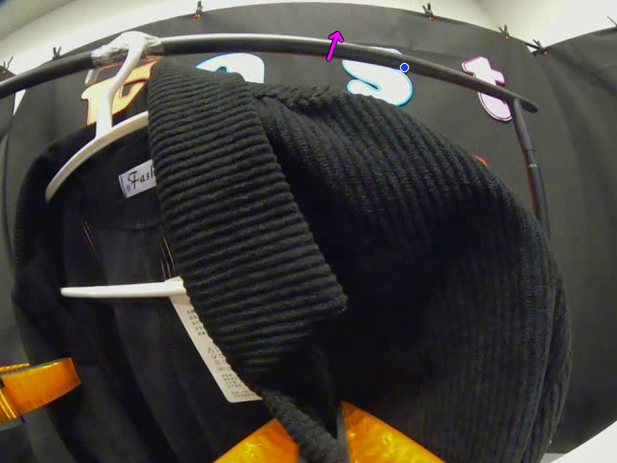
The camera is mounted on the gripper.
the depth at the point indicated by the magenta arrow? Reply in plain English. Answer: It's 0.779 m away.
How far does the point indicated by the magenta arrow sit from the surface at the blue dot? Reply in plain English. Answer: approx 0.784 m
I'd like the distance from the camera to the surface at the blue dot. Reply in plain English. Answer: 0.229 m.
